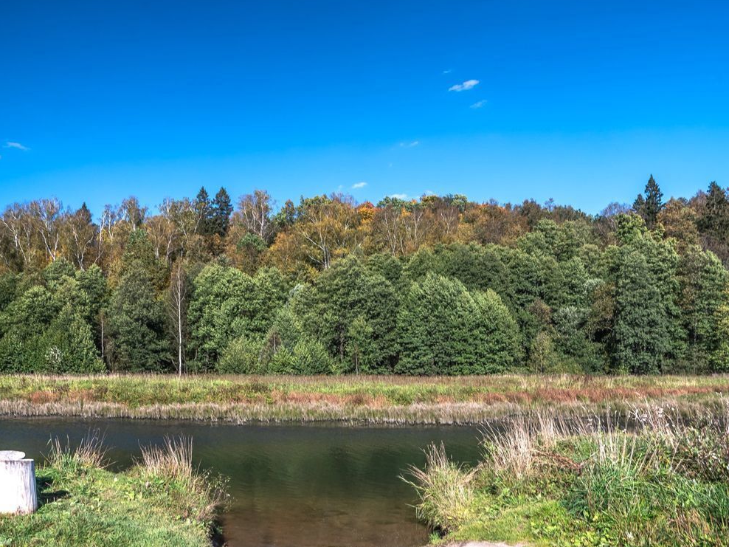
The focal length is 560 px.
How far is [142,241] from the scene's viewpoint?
63.8 m

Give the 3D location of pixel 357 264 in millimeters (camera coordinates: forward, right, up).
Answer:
(52702, -693, 830)

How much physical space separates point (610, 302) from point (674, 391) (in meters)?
15.6

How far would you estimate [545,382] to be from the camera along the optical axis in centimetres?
3781

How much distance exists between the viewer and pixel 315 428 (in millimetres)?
29289

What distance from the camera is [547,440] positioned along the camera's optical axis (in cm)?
1475

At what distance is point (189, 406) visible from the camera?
30704mm

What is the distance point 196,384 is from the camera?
35133 millimetres

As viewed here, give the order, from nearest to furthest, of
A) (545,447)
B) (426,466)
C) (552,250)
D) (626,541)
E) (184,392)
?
(626,541)
(545,447)
(426,466)
(184,392)
(552,250)

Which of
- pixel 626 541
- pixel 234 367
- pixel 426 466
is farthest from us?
pixel 234 367

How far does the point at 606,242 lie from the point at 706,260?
2063 centimetres

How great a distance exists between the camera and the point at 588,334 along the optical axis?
52.2 metres

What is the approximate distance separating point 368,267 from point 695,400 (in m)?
32.4

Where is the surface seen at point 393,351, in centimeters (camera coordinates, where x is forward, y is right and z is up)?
(5126, 260, -708)

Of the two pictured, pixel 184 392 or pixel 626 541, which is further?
pixel 184 392

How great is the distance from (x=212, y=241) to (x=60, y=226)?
18955 mm

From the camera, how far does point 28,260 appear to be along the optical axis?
65902 mm

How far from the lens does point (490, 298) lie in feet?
172

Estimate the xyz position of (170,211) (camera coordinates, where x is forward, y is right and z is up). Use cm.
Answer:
(7506, -2634, 838)

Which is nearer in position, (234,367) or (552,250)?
(234,367)

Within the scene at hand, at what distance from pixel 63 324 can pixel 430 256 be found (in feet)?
118

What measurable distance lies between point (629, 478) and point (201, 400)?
83.8ft
